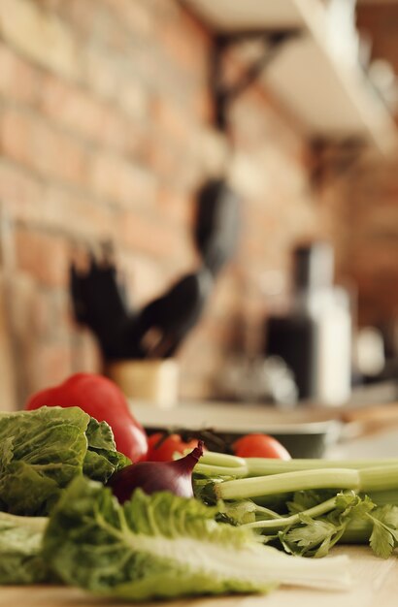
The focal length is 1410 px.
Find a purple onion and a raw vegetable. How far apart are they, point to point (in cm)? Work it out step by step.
Purple onion: at (157, 476), depth ≈ 111.7 cm
Raw vegetable: at (166, 548), depth ≈ 103.6 cm
Offset across the image ≈ 4.4 cm
Depth offset = 111.7 - 103.6 = 8.1 cm
Total distance = √(offset across the image² + depth offset²) = √(4.4² + 8.1²) = 9.2 cm
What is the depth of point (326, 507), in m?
1.206
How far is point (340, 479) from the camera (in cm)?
122.9
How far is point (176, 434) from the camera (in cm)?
142.8
